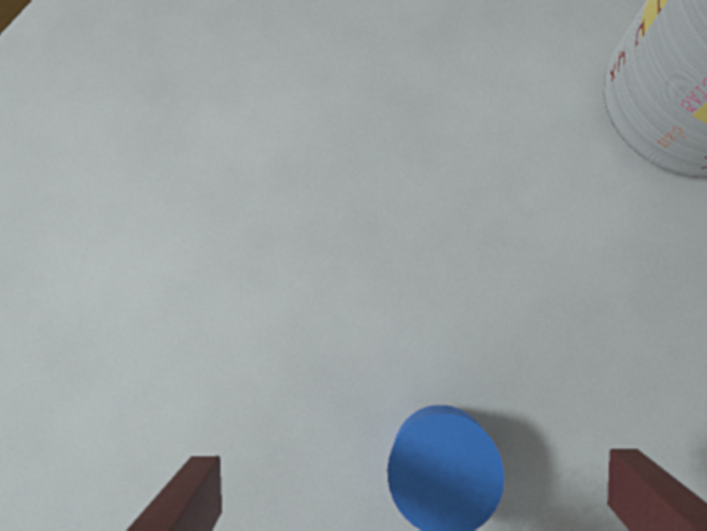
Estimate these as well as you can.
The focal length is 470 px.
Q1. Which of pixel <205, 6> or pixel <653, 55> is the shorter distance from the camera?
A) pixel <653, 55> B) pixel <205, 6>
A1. A)

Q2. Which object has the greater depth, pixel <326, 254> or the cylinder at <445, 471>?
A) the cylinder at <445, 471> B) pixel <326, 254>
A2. B)

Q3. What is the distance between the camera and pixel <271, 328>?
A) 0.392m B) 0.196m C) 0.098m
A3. B)

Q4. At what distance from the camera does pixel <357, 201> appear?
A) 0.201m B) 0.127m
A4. A)

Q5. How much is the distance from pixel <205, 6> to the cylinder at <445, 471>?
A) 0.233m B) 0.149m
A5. A)

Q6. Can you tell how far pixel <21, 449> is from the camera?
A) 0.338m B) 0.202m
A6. B)

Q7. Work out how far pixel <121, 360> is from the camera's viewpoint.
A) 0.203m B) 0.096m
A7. A)

